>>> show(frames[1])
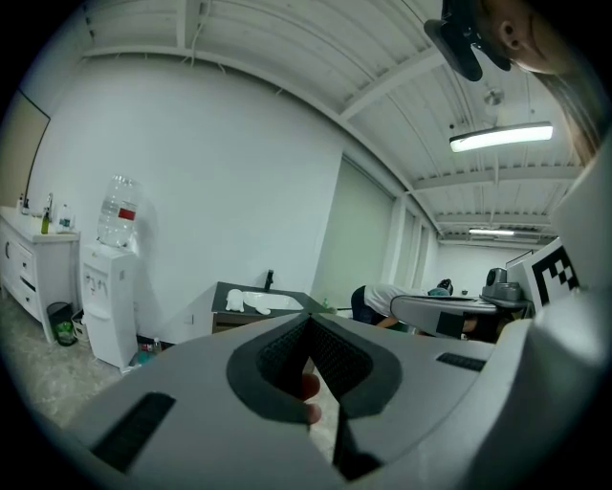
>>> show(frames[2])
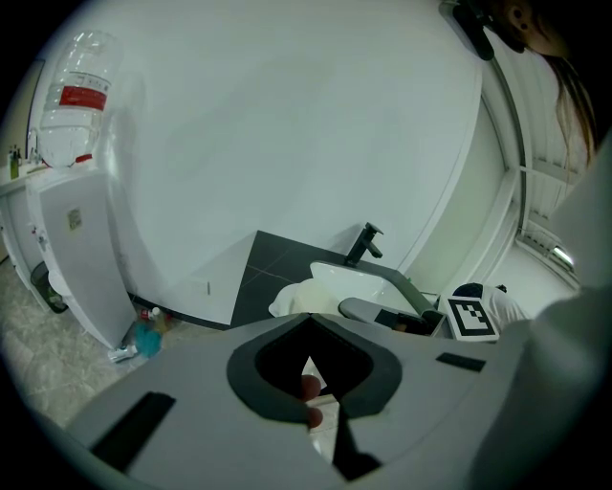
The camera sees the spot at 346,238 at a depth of 2 feet.
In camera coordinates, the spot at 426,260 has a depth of 4 feet.
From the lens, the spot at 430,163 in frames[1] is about 6 feet away.
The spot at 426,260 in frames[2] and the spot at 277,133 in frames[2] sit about 5 feet from each other.
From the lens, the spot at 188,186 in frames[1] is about 3 feet away.
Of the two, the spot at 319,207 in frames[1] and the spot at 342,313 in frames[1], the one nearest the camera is the spot at 319,207 in frames[1].
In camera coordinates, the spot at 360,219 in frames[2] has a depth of 2 feet.
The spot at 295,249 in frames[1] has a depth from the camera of 4 feet.
